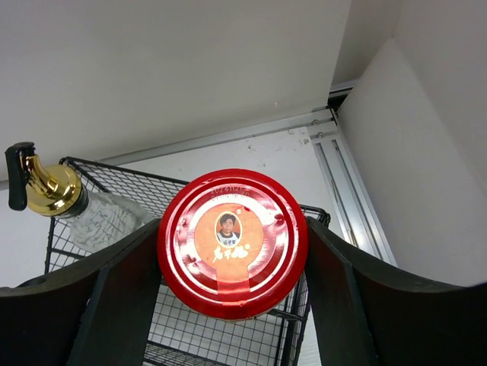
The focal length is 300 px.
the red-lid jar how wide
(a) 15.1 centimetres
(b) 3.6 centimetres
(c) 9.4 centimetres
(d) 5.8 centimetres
d
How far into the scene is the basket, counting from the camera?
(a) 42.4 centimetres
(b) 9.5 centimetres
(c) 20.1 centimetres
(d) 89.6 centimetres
a
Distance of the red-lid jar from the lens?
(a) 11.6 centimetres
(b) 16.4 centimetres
a
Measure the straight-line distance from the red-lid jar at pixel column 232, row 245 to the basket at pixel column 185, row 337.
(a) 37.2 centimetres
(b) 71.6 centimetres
a
